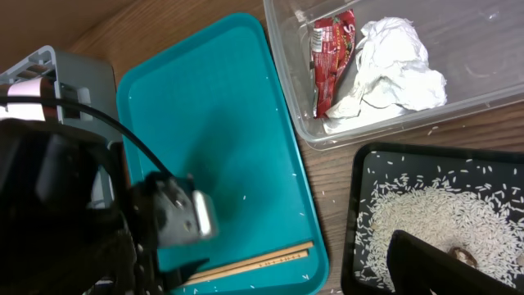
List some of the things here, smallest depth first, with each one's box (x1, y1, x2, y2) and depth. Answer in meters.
- crumpled white tissue: [327, 17, 446, 119], 0.284 m
- black tray: [341, 143, 524, 294], 0.285 m
- clear plastic bin: [264, 0, 524, 150], 0.288 m
- red snack wrapper: [311, 10, 355, 118], 0.331 m
- wooden chopstick: [188, 241, 314, 280], 0.350 m
- wooden chopstick: [183, 250, 309, 286], 0.351 m
- teal plastic tray: [117, 14, 329, 295], 0.422 m

